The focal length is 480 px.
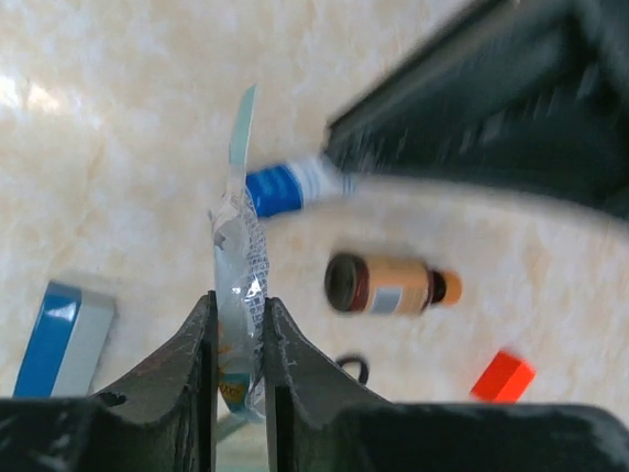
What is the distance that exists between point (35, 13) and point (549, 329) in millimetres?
494

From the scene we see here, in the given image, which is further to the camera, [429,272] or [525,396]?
[525,396]

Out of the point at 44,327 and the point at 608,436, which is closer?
the point at 608,436

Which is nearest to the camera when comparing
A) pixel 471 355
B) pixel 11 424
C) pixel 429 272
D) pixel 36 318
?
pixel 11 424

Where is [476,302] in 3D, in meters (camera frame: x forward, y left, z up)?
(0.433, -0.140, -0.058)

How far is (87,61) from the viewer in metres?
0.260

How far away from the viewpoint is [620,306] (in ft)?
1.729

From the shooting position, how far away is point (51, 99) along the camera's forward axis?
254 millimetres

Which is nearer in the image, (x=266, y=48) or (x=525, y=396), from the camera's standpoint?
(x=266, y=48)

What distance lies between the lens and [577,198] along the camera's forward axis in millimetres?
151

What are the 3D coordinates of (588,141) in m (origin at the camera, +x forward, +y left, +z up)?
(0.141, -0.075, 0.026)

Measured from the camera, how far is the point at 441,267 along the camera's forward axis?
0.407 m

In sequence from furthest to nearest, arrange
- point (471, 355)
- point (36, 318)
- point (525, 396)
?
point (525, 396), point (471, 355), point (36, 318)

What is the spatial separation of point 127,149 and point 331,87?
14.6 cm

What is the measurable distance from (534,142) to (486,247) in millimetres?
298

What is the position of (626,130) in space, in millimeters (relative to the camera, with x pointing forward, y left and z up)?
(136, -82, 28)

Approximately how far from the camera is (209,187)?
0.306 m

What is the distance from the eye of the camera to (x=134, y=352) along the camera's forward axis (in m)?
0.300

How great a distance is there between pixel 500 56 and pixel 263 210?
18.5 centimetres

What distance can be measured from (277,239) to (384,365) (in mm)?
147

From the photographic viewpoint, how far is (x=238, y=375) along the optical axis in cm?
12.5

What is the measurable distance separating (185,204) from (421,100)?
0.645ft

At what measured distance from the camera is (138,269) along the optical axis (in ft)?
0.959
